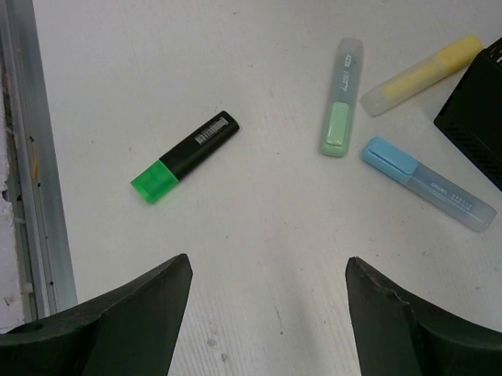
### Counting items across the picture from one side, which side, right or left, should you count from for the blue highlighter at column 427, row 182 to be counted after the pale green highlighter at column 338, row 106?
Left.

### If we keep only the pixel columns to the left of the yellow highlighter at column 425, row 72's center, is the pale green highlighter at column 338, row 106's center kept?
Yes.

### Sweeping across the picture rightward, which of the green-and-black highlighter at column 184, row 156 or the blue highlighter at column 427, row 182 gets touched last?
The blue highlighter.

